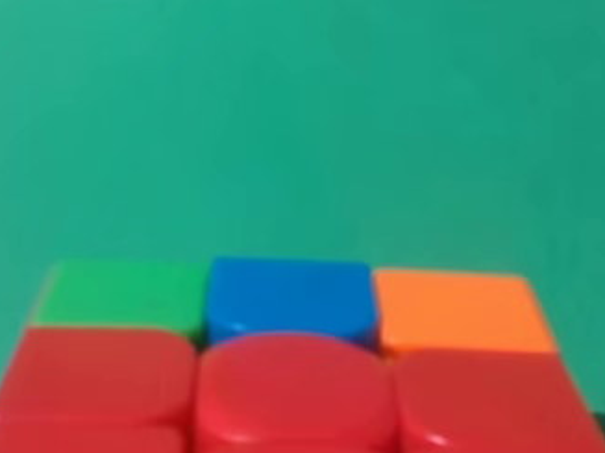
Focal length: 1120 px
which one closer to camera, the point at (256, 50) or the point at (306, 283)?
The closer one is the point at (306, 283).

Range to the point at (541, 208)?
It's roughly 37.6 cm from the lens.

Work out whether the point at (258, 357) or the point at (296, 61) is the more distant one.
I'd go with the point at (296, 61).

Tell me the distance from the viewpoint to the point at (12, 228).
Somewhere near 44.8 cm.

